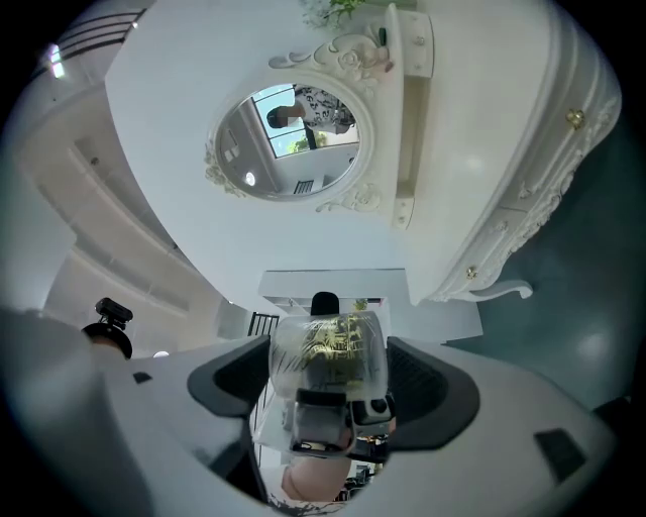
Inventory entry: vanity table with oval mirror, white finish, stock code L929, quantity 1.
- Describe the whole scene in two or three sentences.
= A wide fisheye view shows an ornate white dressing table with an oval mirror, turned sideways in the frame, and a person is reflected in the glass. In the foreground, a gripper with black and white parts is at a clear, rounded object. The room has pale walls and a grey-blue floor, and some greenery is visible at the top edge.
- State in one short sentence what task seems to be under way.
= A gripper seems to be handling a clear, rounded object near a white dressing table.
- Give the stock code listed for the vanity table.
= Stock code L929
- Tell me the distance between the camera and the surface at (x=394, y=320). Measure in cm. Leave out the unit.
= 107.8
- Need to know the nearer one: the surface at (x=377, y=289) or the surface at (x=400, y=342).
= surface at (x=400, y=342)
- In this picture, how far from the camera is the spot at (x=329, y=353) in cm? Leave out the unit.
= 9.1
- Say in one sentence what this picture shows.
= It is a sideways fisheye view of a white dressing table with an oval mirror, with a gripper and a clear, rounded object in the foreground.
